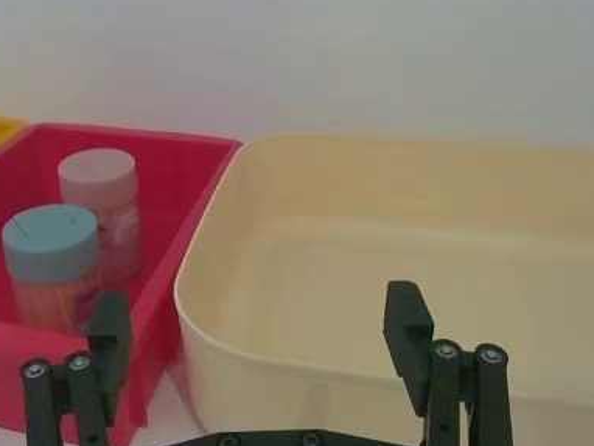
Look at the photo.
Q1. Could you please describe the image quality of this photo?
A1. Slightly soft and grainy.

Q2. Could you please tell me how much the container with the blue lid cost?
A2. I'm afraid the photo doesn't show what it cost, so I can't tell.

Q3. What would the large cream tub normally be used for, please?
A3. It would normally be used for holding or storing things.

Q4. Would you say the spot at (252,420) is behind the spot at (471,216), depth-wise, from the camera's view?
A4. No.

Q5. the cream tub at pixel (479,182) vs the spot at (34,278), which is further away
A5. cream tub at pixel (479,182)

